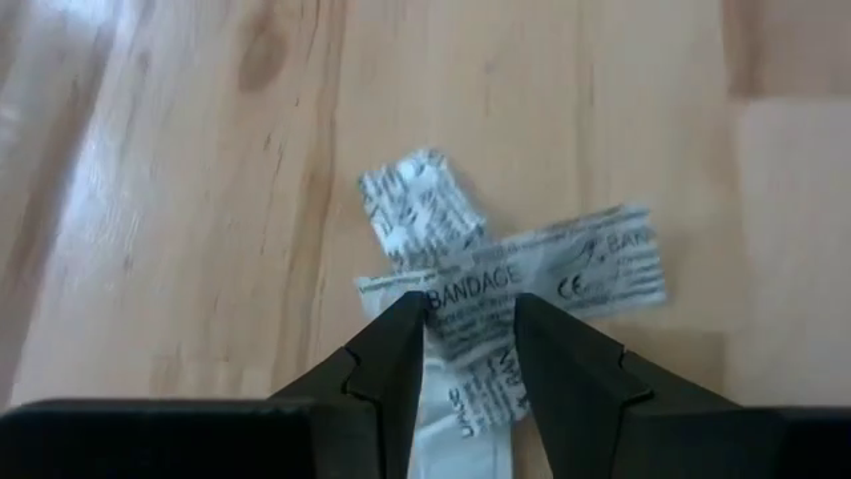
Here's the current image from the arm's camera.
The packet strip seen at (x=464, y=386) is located 1.7 centimetres from the end effector's fingertips.
